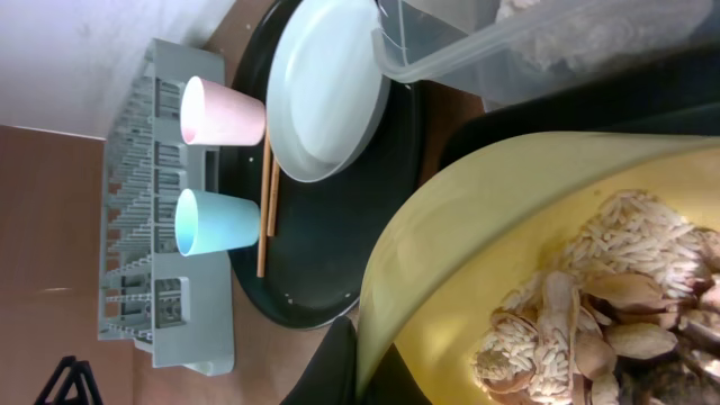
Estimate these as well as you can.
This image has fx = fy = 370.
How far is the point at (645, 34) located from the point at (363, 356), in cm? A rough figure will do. approx. 18 centimetres
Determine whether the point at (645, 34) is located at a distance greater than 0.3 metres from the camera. no
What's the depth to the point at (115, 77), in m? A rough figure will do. approx. 0.75 metres
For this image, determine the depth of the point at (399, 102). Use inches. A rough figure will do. approx. 12 inches
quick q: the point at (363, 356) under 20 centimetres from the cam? yes
